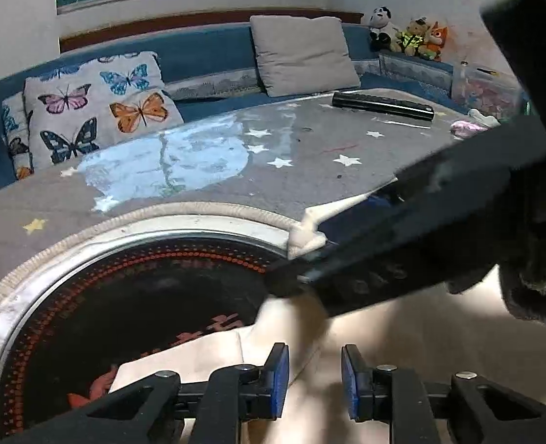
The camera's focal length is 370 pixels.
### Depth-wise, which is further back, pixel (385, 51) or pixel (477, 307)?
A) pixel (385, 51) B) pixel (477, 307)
A

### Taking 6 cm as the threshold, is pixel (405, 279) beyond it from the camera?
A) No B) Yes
B

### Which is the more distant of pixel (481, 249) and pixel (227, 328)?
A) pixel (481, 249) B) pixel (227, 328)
B

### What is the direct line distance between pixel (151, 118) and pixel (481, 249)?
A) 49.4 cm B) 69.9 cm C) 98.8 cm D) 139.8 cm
D

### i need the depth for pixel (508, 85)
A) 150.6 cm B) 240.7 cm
A

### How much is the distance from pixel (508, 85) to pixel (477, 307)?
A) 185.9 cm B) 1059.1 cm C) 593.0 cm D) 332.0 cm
A

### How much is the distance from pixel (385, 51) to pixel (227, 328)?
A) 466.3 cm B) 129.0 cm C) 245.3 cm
C

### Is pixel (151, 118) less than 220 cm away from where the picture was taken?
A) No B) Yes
B

